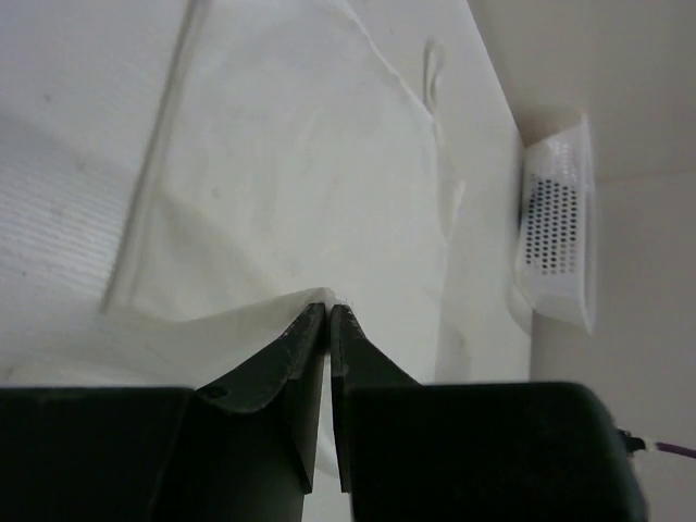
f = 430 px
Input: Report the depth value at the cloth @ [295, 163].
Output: I'd say 0.266 m.
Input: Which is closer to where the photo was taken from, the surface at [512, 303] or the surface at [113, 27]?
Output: The closer one is the surface at [113, 27].
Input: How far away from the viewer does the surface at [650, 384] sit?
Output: It's about 0.736 m away.
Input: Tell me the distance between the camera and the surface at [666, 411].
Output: It's roughly 0.713 m from the lens.
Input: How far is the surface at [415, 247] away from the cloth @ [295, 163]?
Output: Looks like 0.177 m.
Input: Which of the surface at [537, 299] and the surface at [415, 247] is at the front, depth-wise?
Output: I'd say the surface at [415, 247].
